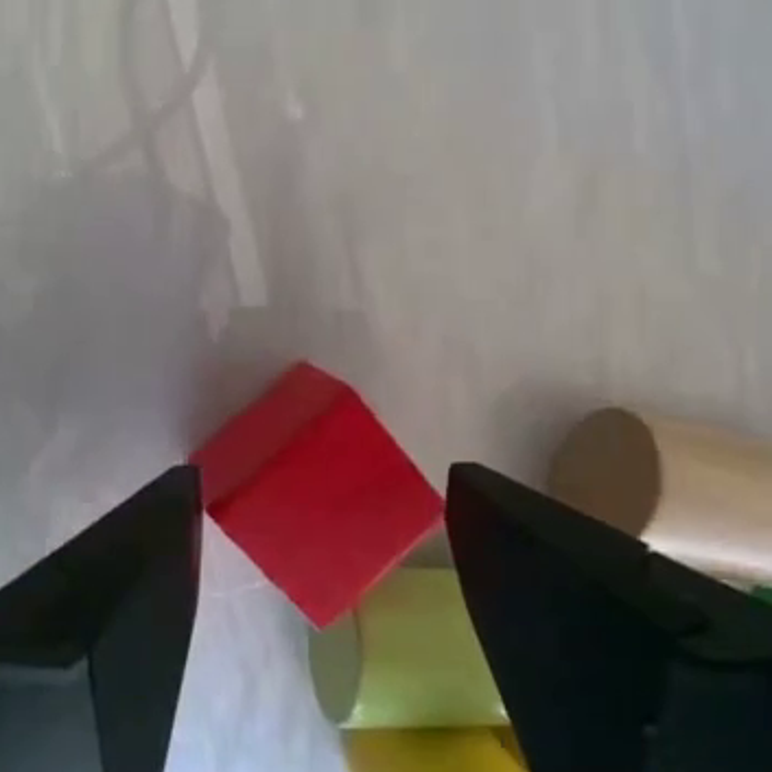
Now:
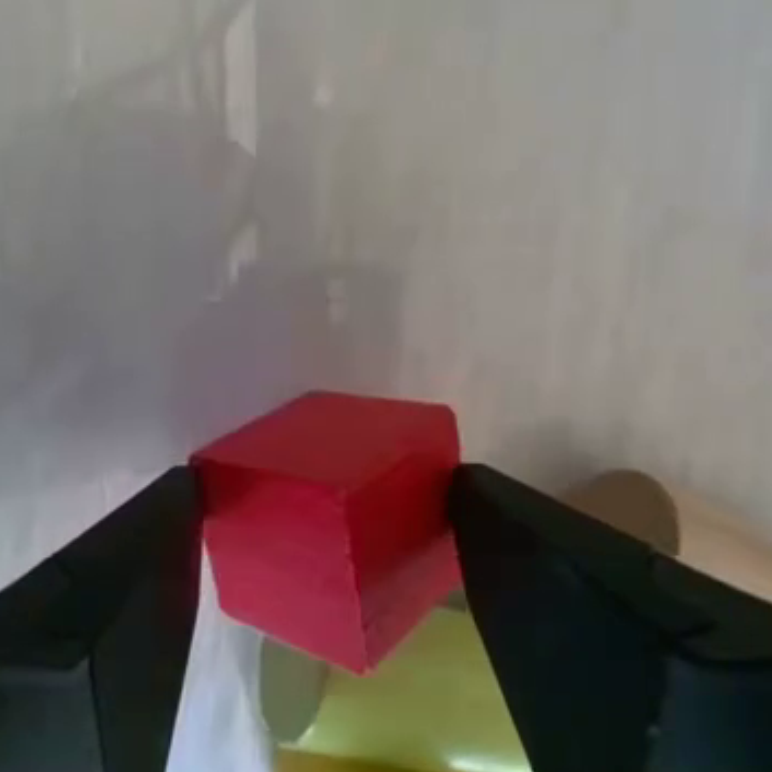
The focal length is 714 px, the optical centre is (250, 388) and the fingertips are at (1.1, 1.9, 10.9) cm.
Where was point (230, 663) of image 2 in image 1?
[283, 658]
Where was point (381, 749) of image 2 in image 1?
[429, 709]
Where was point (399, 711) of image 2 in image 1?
[433, 667]
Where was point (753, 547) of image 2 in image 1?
[748, 457]
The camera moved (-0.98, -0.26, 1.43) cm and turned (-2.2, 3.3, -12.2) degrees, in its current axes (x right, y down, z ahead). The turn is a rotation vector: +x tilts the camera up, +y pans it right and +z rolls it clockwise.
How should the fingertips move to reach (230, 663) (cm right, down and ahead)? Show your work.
In image 1: (283, 658)
Lens distortion: small
Corrected for the turn = (283, 658) rotated by (2.2, -3.3, 12.2) degrees = (188, 624)
Shift in x = 188 - 230 = -42 px
Pixels from centre = 188 - 250 = -62 px
Depth = (focal length · move right - pixels from centre · move ahead) / shift = (714 · (-0.98) - (-62) · 1.43) / (-42) = (-699.72 - (-88.66)) / (-42) = -611.06 / (-42) = 14.5 cm
Right of the camera = (x - centre x) · depth / focal length = (230 - 250) · 14.5 / 714 = -0.4 cm
Down from the camera = (y - centre y) · depth / focal length = (663 - 388) · 14.5 / 714 = 5.6 cm
From the fingertips = (right, down, depth) - fingertips = (-0.4, 5.6, 14.5) - (1.1, 1.9, 10.9) = (-1.5, 3.7, 3.6) cm
Between the fingers? no
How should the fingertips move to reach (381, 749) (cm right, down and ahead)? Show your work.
In image 1: (429, 709)
Lens distortion: small
Corrected for the turn = (429, 709) rotated by (2.2, -3.3, 12.2) degrees = (317, 699)
Shift in x = 317 - 381 = -64 px
Pixels from centre = 317 - 250 = 67 px
Depth = (focal length · move right - pixels from centre · move ahead) / shift = (714 · (-0.98) - 67 · 1.43) / (-64) = (-699.72 - 95.81) / (-64) = -795.53 / (-64) = 12.4 cm
Right of the camera = (x - centre x) · depth / focal length = (381 - 250) · 12.4 / 714 = 2.3 cm
Down from the camera = (y - centre y) · depth / focal length = (749 - 388) · 12.4 / 714 = 6.3 cm
From the fingertips = (right, down, depth) - fingertips = (2.3, 6.3, 12.4) - (1.1, 1.9, 10.9) = (1.2, 4.4, 1.5) cm
Between the fingers? no
